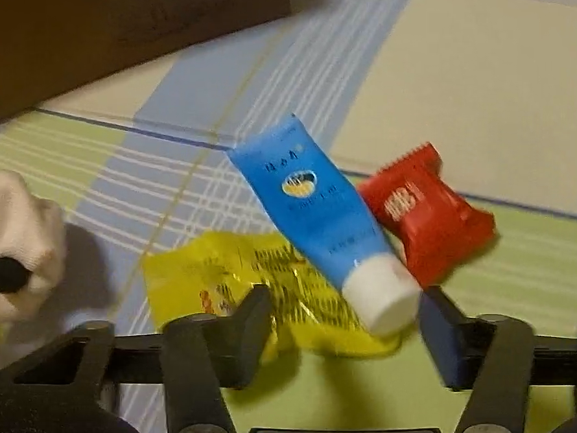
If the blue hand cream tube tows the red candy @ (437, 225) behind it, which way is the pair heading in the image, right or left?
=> left
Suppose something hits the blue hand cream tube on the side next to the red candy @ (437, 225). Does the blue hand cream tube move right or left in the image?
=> left
